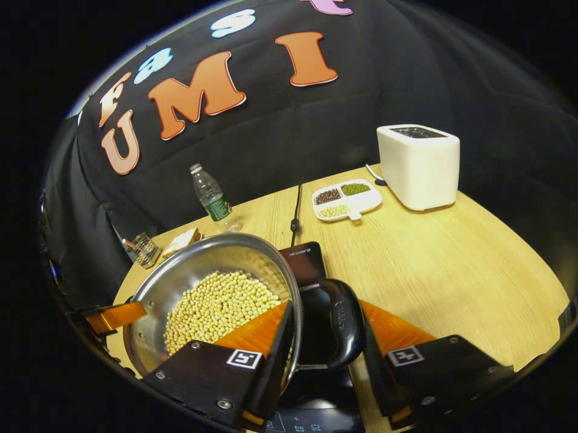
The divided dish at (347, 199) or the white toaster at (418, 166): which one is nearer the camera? That's the white toaster.
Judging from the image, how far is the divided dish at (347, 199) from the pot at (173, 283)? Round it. 39 cm
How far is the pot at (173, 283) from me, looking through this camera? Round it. The pot at (173, 283) sits about 25 cm away.
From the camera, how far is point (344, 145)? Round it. 59 cm, roughly.
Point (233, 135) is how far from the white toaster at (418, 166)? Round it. I get 55 cm.
